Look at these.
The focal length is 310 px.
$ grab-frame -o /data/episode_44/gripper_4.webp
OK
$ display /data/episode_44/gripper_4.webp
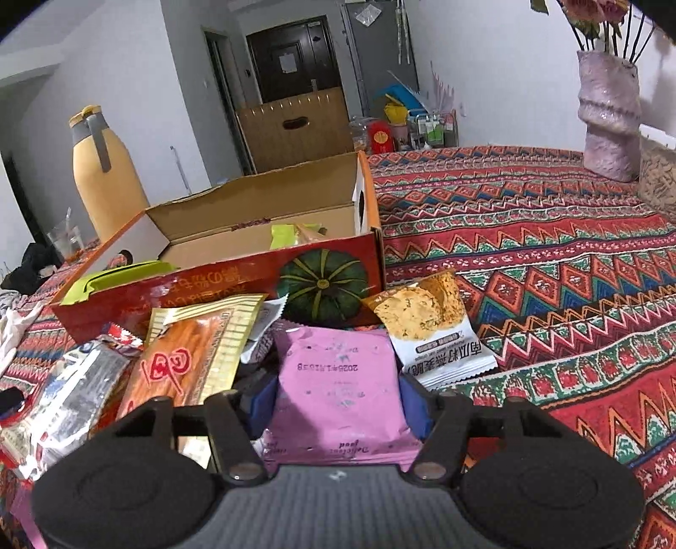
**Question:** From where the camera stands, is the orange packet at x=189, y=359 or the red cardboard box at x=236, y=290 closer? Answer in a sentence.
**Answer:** The orange packet is closest.

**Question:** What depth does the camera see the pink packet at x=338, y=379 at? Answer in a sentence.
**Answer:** The camera is 14 centimeters from the pink packet at x=338, y=379.

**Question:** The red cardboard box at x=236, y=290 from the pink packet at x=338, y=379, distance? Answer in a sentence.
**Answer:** It comes to 10 centimeters.

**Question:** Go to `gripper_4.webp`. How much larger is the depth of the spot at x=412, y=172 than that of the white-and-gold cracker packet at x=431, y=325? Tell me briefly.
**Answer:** About 29 centimeters further away.

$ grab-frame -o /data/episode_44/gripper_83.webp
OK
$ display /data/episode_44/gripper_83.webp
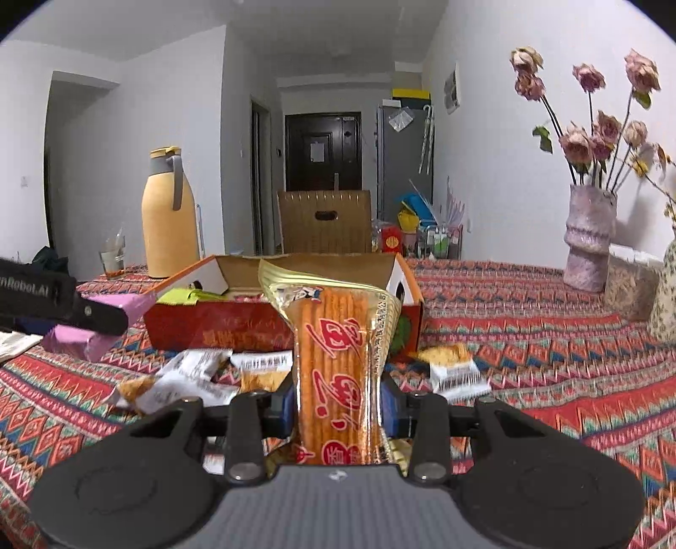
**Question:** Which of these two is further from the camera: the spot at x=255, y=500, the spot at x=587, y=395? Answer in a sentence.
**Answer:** The farther one is the spot at x=587, y=395.

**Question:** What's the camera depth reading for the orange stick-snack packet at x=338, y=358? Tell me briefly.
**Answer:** Roughly 11 centimeters.

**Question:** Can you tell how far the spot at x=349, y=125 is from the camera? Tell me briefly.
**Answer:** About 431 centimeters.

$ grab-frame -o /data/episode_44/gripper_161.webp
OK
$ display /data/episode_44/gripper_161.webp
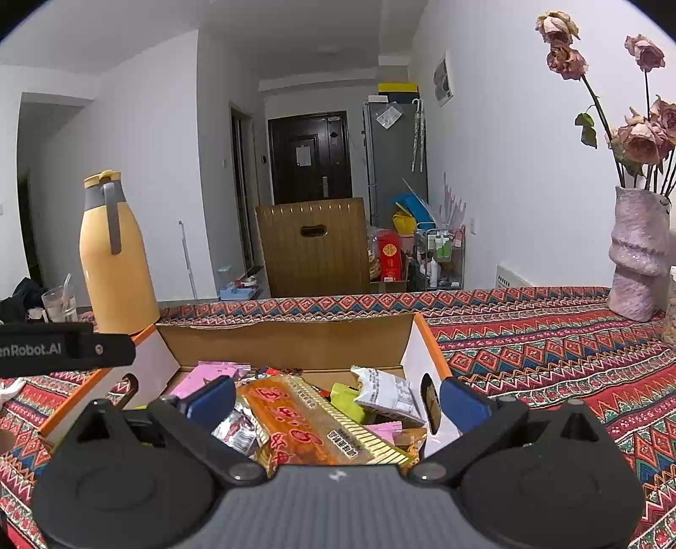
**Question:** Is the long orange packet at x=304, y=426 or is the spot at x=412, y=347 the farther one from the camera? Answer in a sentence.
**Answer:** The spot at x=412, y=347 is further away.

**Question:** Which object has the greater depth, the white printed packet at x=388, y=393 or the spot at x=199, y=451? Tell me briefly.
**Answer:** The white printed packet at x=388, y=393, I'd say.

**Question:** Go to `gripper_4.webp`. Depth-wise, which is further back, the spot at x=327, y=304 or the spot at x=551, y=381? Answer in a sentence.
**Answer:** I think the spot at x=327, y=304.

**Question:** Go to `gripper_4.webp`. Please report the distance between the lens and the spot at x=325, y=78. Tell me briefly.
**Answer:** 369 centimeters from the camera.

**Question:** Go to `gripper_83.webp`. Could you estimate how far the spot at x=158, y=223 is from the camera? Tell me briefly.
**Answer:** Approximately 62 centimeters.

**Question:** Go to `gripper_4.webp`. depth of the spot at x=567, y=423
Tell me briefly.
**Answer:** Roughly 13 centimeters.

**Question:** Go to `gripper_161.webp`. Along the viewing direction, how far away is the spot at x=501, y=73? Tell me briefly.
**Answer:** Around 95 centimeters.

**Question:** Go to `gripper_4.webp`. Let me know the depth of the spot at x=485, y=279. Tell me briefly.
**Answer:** Close to 23 centimeters.

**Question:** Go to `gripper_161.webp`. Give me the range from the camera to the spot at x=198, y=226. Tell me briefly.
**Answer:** 254 centimeters from the camera.

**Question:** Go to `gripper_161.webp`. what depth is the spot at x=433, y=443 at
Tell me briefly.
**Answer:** Roughly 21 centimeters from the viewpoint.

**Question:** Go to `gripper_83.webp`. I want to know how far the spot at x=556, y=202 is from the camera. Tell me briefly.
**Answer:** Approximately 87 centimeters.

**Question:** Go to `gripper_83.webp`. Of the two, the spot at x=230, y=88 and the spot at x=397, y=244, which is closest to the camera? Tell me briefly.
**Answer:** The spot at x=397, y=244, I think.

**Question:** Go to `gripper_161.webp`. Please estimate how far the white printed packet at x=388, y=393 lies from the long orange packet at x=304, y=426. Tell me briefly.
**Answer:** Straight line: 8 centimeters.

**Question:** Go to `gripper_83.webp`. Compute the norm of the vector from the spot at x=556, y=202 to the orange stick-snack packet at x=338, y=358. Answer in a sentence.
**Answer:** The distance is about 113 centimeters.

